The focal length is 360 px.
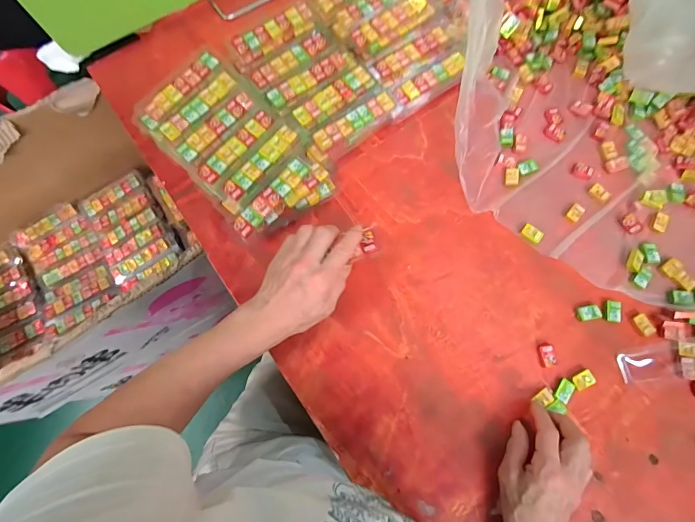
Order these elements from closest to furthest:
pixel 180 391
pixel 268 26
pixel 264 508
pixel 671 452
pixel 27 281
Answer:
pixel 264 508
pixel 180 391
pixel 671 452
pixel 268 26
pixel 27 281

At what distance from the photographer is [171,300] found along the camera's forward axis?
1.975 feet

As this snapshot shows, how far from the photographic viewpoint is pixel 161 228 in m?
0.736

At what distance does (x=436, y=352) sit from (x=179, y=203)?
385 mm

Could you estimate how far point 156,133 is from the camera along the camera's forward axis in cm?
48.7

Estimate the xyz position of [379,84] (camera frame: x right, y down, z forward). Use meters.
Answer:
(0.044, -0.249, 0.512)

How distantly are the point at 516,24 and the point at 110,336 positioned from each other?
777 mm

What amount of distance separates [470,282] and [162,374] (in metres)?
0.365

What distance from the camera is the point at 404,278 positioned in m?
0.467

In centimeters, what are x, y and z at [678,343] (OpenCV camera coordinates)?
(40.3, 10.1, 44.2)

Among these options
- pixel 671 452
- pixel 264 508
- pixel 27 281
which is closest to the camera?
pixel 264 508

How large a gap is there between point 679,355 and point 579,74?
40.9 centimetres

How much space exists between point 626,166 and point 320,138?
41.8 centimetres

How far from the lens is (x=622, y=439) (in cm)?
42.3

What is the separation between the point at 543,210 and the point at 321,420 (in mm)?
395

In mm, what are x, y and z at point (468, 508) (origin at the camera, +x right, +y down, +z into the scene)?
(134, 274, 403)

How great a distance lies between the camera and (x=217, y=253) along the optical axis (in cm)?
47.0

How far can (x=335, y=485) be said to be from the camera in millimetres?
363

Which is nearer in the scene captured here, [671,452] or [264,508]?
[264,508]

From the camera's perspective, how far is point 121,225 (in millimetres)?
742

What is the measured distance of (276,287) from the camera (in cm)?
37.3

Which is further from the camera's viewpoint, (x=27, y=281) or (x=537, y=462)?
(x=27, y=281)
